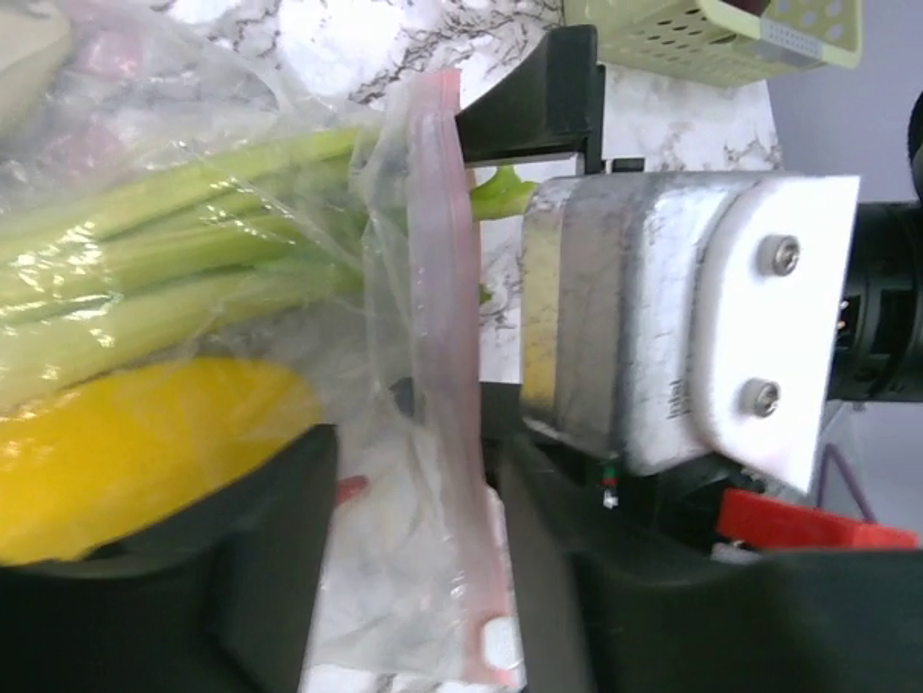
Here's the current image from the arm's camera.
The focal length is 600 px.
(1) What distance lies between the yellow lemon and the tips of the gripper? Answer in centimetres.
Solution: 11.5 centimetres.
